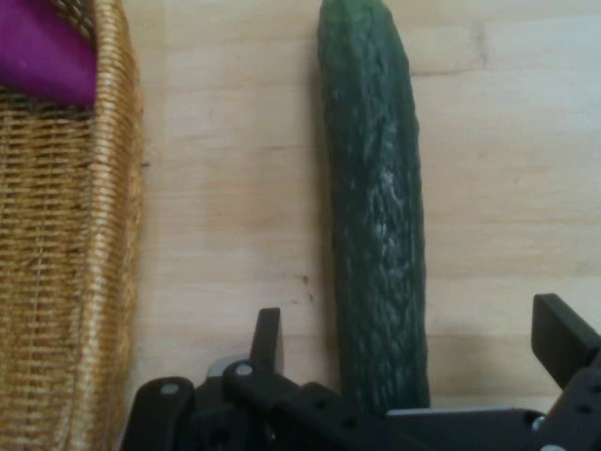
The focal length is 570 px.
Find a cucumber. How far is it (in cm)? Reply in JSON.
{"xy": [372, 127], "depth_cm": 21.6}
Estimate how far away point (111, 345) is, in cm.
19.7
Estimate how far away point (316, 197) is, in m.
0.258
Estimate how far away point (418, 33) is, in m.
0.266
